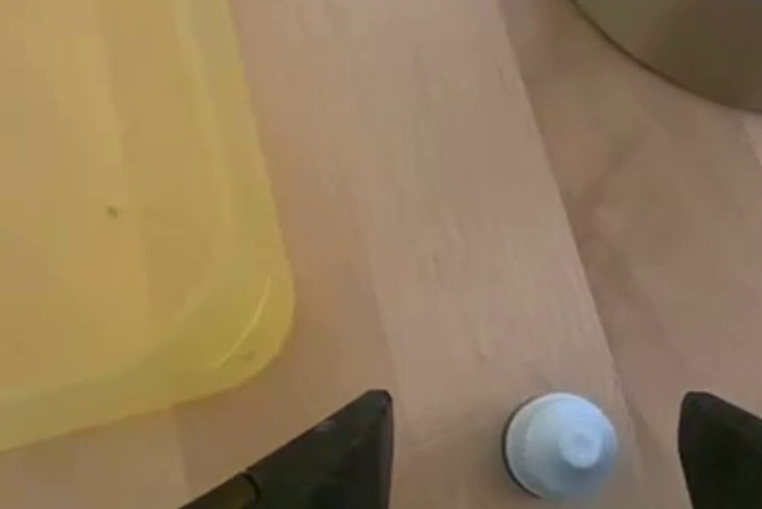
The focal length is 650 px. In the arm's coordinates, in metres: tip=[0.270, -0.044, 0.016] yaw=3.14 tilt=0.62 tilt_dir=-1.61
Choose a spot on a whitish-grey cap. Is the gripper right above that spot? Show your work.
Whitish-grey cap: at (563, 448)
Going straight down, the gripper lands at: (526, 449)
Offset right in the image ≈ 0.007 m
Offset up in the image ≈ 0.000 m
Image right, in the arm's axes = (cos(yaw), sin(yaw)) = (cos(3.14), sin(3.14)) = (-1.000, 0.002)
Image up, in the arm's axes = (-sin(yaw), cos(yaw)) = (-0.002, -1.000)
Move = offset right × image right + offset up × image up = 0.007 × (-1.000, 0.002) + 0.000 × (-0.002, -1.000) = (-0.007, 0.000) m
New position = tip + move = (0.270, -0.044) + (-0.007, 0.000) = (0.263, -0.044) m
Distance to move = √((-0.007)² + 0.000²) = 0.007 m
Lined up (within 0.02 m)? 0.007 < 0.02, so yes
